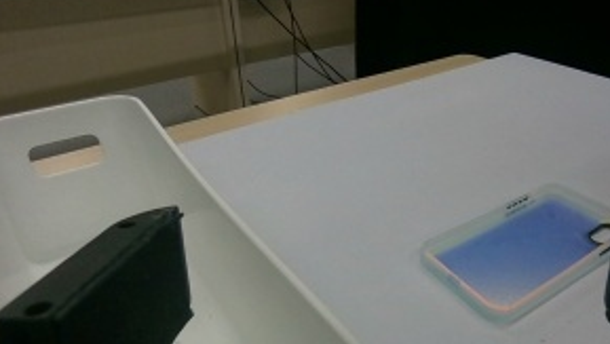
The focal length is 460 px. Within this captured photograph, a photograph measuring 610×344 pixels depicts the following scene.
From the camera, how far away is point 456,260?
0.292 metres

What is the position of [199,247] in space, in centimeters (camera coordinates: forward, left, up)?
(26.4, 5.8, -4.3)

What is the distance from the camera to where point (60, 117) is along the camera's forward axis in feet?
0.987

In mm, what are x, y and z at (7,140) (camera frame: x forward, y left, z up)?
(292, 174, 18)

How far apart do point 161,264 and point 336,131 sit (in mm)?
395

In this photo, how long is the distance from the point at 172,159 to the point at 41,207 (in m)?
0.121

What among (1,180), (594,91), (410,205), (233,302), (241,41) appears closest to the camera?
(233,302)

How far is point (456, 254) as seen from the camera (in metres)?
0.297

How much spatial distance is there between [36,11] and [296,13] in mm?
829

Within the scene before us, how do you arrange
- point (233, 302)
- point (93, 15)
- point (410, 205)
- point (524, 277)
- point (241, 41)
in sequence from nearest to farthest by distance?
point (233, 302), point (524, 277), point (410, 205), point (93, 15), point (241, 41)

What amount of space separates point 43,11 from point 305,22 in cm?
85.7

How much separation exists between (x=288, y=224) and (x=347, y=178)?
79mm

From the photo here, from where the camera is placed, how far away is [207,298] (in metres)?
0.274

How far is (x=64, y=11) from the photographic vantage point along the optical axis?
1.415 meters

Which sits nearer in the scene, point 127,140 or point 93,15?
point 127,140

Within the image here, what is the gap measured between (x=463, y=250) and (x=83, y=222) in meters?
0.257

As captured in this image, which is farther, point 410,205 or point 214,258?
point 410,205

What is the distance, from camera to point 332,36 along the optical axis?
75.10 inches

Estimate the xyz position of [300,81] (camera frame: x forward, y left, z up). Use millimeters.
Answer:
(1941, 12, 376)

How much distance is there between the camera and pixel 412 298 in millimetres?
267

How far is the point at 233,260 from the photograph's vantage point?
0.210 metres

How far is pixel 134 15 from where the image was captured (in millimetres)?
1510

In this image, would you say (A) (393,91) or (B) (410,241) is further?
(A) (393,91)
